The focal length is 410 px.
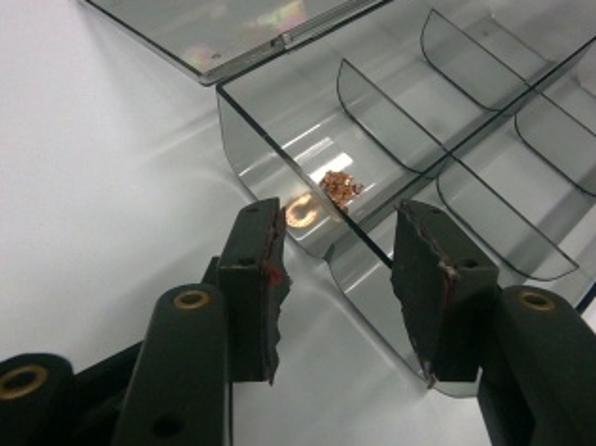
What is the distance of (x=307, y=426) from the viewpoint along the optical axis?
13.3 centimetres

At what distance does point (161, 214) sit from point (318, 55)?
4.23 inches

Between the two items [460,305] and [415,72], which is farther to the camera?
[415,72]

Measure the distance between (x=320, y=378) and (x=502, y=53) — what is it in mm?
194

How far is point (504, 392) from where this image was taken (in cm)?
6.5

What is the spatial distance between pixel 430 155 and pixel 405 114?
0.078 ft

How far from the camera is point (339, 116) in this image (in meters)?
0.187

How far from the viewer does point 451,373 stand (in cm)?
7.5

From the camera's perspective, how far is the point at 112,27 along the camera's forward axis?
199mm

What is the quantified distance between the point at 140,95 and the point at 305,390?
0.142 m

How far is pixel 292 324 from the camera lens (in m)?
0.146

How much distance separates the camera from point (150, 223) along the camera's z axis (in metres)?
0.157

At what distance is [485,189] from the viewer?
0.175m

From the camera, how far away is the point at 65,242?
0.492ft

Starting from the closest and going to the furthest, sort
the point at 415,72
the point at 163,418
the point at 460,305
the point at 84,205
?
the point at 163,418 → the point at 460,305 → the point at 84,205 → the point at 415,72

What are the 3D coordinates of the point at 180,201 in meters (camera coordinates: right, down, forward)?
(-0.046, -0.009, 0.163)

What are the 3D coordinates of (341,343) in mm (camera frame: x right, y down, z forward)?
(15, 42, 145)

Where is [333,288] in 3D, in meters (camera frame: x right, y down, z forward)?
(0.013, 0.024, 0.153)

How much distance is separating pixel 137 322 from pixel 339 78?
5.03 inches

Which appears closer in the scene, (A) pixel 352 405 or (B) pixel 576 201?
(A) pixel 352 405

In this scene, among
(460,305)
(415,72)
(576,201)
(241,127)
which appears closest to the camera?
(460,305)

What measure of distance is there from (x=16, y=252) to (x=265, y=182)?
9.3cm
